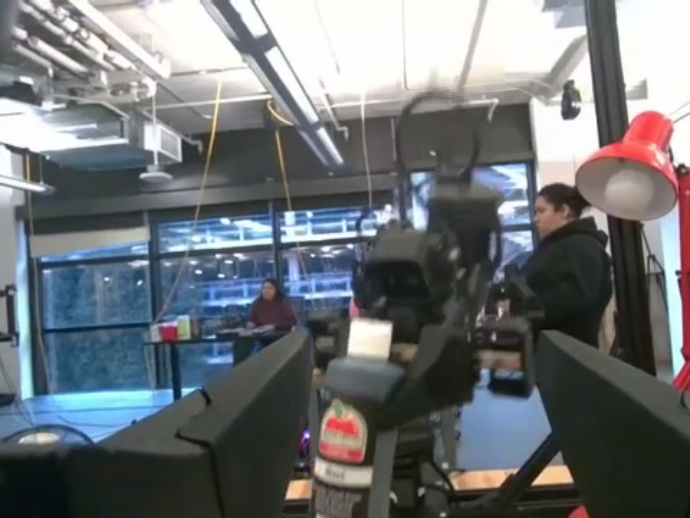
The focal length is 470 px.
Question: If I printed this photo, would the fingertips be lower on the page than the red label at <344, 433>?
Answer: no

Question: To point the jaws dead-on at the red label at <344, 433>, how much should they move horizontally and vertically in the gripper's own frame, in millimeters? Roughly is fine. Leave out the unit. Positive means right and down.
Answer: [-39, 132]

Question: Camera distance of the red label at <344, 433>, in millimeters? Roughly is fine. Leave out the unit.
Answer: 274

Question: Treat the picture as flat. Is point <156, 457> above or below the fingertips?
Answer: below

